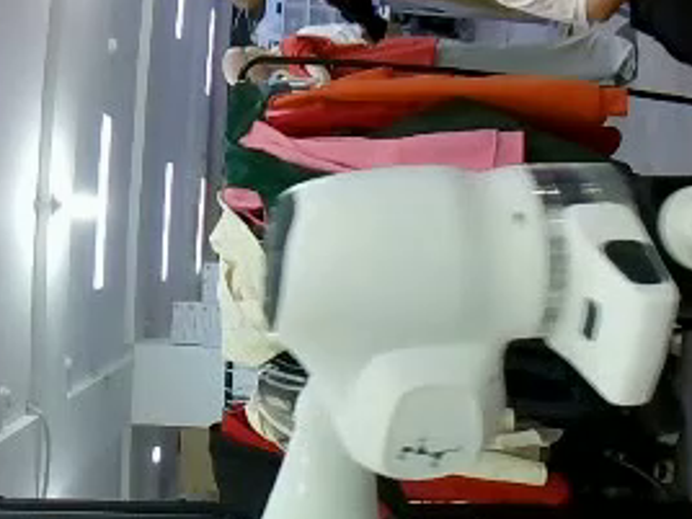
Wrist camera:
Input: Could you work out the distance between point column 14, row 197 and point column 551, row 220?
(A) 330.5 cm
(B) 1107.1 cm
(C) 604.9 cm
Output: A
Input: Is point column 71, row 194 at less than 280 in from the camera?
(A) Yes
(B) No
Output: A
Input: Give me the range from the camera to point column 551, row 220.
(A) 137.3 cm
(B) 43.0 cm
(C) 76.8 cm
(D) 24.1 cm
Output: B
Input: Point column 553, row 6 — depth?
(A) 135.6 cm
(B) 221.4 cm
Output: B
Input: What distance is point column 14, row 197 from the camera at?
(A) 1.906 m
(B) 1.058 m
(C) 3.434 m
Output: C
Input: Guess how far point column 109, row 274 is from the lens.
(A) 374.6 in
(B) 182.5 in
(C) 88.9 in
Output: B
